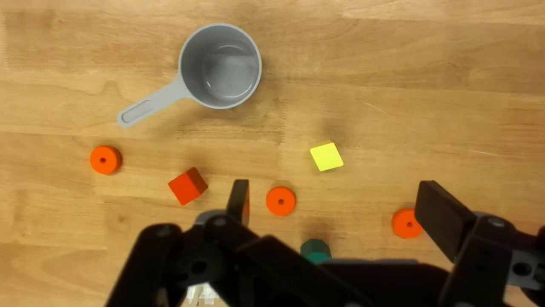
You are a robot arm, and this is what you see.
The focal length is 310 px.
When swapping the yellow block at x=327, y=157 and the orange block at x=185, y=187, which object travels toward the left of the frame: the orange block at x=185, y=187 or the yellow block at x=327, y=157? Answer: the yellow block
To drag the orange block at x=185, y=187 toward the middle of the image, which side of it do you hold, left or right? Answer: right
